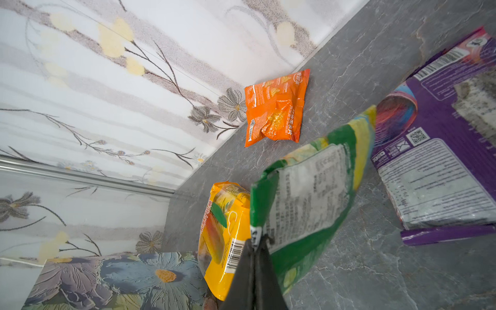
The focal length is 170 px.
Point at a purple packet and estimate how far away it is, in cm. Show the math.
Pixel: (434, 151)
Opposite edges: (433, 58), (433, 242)
Size in pixels = 242 − 58 = 184 px
Real size ≈ 15.1 cm
Distance = focal length × real size / size in pixels = 170 × 15.1 / 184 = 14.0 cm
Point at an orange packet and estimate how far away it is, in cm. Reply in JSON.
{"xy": [274, 98], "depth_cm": 32.2}
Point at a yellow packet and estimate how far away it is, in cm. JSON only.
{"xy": [224, 230], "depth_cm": 29.4}
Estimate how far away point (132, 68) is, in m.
0.390
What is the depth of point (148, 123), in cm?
51.5
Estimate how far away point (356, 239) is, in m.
0.194
